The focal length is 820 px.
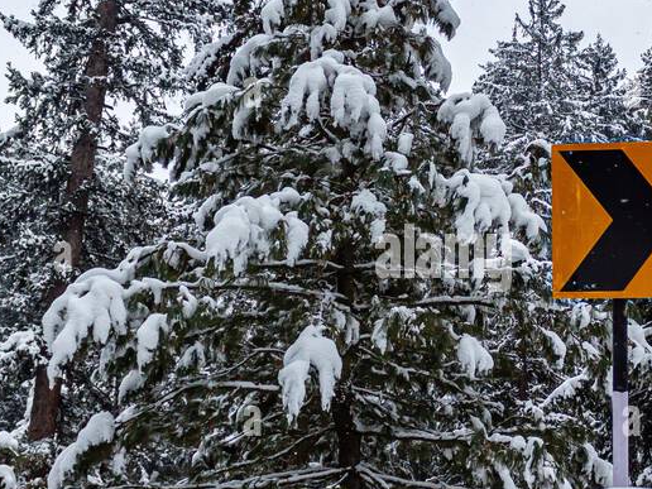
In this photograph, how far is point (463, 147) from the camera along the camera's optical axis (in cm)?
676

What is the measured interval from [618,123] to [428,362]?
30032 millimetres

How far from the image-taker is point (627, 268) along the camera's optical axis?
4.57 m

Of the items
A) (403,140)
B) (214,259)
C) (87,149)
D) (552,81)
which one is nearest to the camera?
(214,259)

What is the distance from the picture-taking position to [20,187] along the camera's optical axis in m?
15.9

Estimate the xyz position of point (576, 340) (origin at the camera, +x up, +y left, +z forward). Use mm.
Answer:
(-769, -2017, 6370)

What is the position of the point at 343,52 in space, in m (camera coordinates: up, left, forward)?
(1.63, -0.18, 7.30)

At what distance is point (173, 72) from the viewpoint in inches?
666

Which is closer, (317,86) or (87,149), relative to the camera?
(317,86)

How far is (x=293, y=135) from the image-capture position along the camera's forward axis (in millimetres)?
7267

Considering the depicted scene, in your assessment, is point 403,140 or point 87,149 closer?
point 403,140

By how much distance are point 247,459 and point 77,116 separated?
34.0 ft

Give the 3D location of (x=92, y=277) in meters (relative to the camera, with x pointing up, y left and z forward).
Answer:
(-0.26, 1.67, 6.34)

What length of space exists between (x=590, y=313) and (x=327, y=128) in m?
2.67

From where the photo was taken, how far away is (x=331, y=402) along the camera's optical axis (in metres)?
6.18

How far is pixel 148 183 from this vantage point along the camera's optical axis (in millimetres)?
15887

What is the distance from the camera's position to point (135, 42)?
53.9 feet

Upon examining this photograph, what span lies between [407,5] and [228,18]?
7911 mm

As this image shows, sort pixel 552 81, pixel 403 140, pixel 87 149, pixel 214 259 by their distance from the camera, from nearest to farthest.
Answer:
pixel 214 259 < pixel 403 140 < pixel 87 149 < pixel 552 81

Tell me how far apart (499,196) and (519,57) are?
92.2 feet

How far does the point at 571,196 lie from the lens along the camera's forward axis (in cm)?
471

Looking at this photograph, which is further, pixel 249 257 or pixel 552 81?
pixel 552 81

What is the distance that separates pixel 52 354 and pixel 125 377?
873mm
